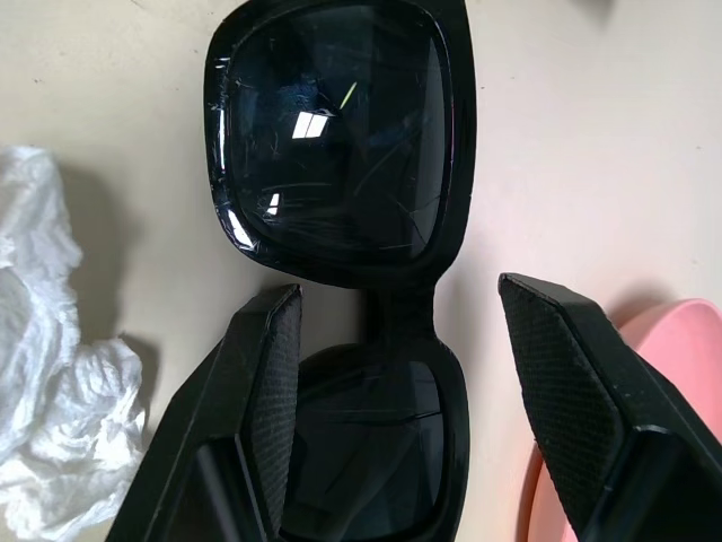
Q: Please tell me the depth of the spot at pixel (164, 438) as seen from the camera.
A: 6.1 cm
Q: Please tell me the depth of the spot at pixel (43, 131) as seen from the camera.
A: 7.9 cm
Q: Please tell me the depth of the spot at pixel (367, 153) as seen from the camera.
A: 9.7 cm
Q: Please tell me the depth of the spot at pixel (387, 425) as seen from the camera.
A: 11.1 cm
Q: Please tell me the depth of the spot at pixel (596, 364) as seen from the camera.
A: 6.5 cm
